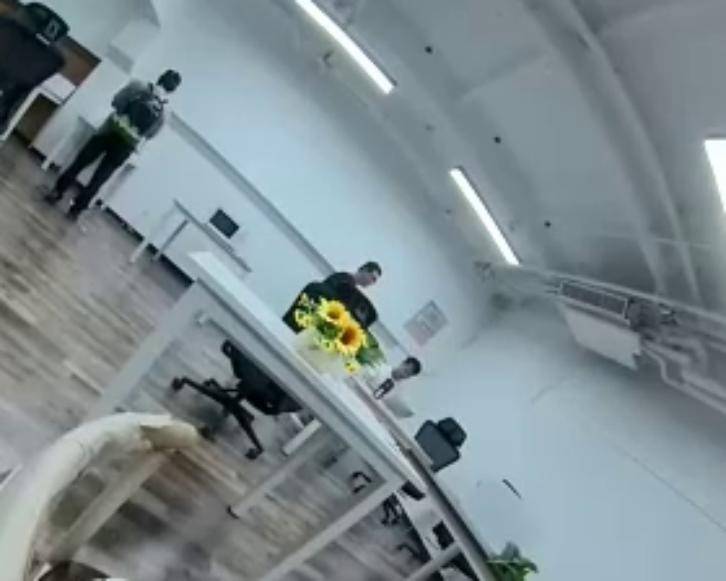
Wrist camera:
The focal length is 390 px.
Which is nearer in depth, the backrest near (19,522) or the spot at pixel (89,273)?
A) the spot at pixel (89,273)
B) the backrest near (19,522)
B) the backrest near (19,522)

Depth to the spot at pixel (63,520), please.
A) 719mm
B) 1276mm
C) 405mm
A) 719mm

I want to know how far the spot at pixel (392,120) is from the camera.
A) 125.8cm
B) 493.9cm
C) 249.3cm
B) 493.9cm

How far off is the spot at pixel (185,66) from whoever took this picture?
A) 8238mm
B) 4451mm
B) 4451mm

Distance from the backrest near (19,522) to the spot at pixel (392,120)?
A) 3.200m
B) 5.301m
B) 5.301m

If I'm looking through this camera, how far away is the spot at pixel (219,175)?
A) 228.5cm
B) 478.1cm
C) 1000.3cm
B) 478.1cm

